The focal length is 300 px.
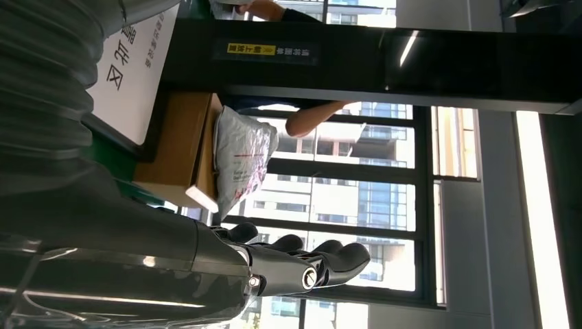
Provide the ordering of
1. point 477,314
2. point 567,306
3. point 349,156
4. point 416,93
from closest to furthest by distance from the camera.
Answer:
point 416,93, point 567,306, point 477,314, point 349,156

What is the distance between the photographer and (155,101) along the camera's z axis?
0.571 meters

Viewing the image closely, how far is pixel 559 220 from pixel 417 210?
1.320m

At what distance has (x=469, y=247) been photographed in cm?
283.4

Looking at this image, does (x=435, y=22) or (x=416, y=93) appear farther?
(x=435, y=22)

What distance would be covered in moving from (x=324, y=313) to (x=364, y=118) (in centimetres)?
217.1

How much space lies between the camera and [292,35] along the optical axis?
60.1 cm

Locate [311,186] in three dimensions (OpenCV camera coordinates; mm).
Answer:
(240, 210, 3435)

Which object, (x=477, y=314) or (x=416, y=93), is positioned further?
(x=477, y=314)

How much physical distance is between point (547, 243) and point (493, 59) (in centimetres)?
193.3

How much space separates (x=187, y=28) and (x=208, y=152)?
263mm

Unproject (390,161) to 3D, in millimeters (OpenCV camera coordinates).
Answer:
(1117, -74, 3312)

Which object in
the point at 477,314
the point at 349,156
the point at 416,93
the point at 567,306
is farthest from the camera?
the point at 349,156

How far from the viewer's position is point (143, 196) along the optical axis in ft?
2.152

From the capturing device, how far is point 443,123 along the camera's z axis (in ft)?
10.724

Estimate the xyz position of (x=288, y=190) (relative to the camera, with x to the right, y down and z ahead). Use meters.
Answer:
(-0.023, 0.268, 3.458)

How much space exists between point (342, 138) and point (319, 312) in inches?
75.77

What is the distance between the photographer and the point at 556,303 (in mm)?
1792

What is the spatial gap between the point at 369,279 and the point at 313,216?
2.909ft

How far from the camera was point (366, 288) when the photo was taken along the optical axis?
3.053 metres

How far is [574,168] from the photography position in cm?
206.3

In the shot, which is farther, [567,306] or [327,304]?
[327,304]

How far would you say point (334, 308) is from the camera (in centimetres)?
301.5
